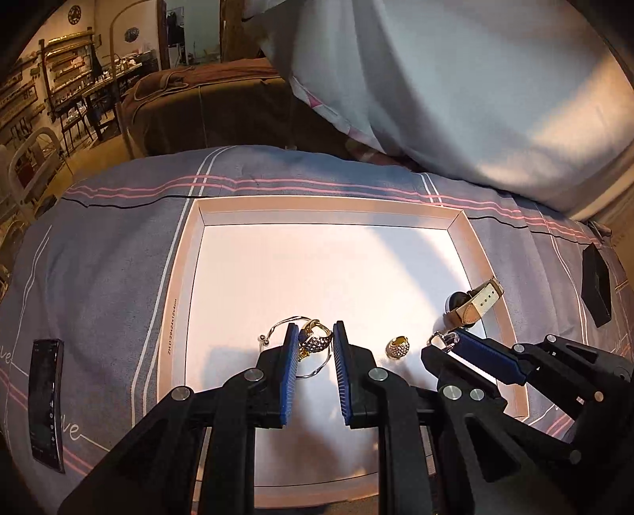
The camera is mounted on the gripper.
Operator: Please report the distance between the lens and the big pale duvet near column 455, row 79. Answer in inches.
Robot: Its depth is about 9 in.
Operator: Need depth of the shallow white tray near column 186, row 277 from the camera. Answer in inches.
Robot: It's 7 in away.
